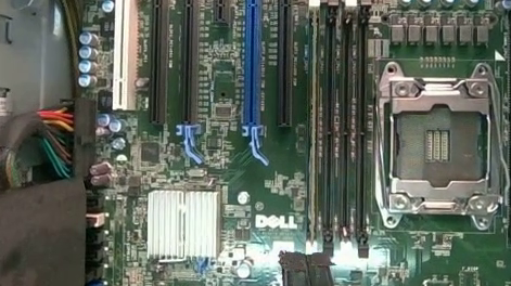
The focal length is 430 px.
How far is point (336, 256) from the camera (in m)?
0.271
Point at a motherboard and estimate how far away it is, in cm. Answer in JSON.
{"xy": [353, 91], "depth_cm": 27.2}
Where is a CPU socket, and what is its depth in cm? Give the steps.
Pixel: (436, 154)
Endpoints: (437, 213), (438, 78)
Apparent span = √((438 − 437)² + (213 − 78)²) = 135 px
Actual span ≈ 8.4 cm
Distance from the camera = focal length × actual span ÷ apparent span = 430 × 8.4 ÷ 135 = 26.8 cm
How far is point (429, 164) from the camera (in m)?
0.266
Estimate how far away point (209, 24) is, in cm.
28.1
